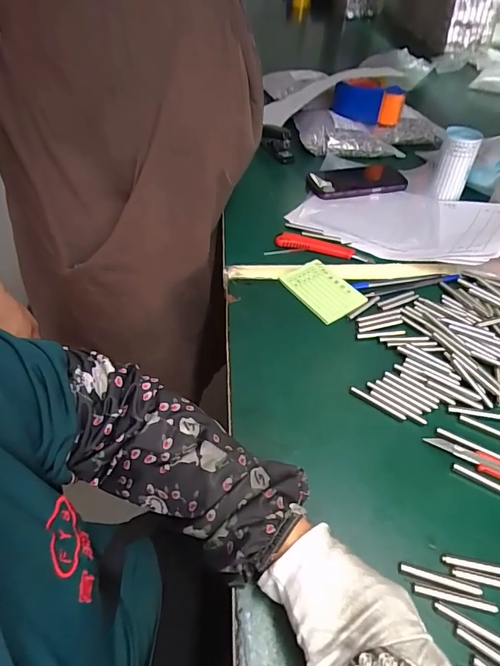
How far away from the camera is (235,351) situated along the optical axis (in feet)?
1.516

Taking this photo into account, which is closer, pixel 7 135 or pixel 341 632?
pixel 341 632

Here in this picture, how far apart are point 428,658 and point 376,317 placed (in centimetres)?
34.4

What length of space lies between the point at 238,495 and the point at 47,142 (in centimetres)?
41.2

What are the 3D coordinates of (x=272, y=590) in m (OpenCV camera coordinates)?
(0.015, 0.176, 0.281)

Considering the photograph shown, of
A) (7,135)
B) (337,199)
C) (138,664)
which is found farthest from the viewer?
(337,199)

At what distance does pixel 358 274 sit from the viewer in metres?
0.570

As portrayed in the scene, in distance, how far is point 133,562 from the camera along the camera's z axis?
0.435 meters

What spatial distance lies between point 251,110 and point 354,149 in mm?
379

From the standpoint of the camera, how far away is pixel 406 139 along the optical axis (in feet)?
2.839

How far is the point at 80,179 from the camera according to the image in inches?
18.12

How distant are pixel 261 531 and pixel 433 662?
0.116 m

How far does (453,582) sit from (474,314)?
1.016 feet

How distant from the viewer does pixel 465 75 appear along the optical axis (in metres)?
1.312

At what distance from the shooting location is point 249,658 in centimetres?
27.5

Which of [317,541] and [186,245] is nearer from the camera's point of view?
[317,541]

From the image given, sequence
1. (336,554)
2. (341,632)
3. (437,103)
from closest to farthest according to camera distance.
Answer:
1. (341,632)
2. (336,554)
3. (437,103)

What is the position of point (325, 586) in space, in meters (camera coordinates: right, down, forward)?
(0.047, 0.157, 0.255)

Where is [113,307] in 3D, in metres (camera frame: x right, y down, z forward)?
(-0.172, -0.032, 0.520)

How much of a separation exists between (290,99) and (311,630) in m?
1.087

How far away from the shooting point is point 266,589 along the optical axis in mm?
282

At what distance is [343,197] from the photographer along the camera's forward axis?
70.6 cm
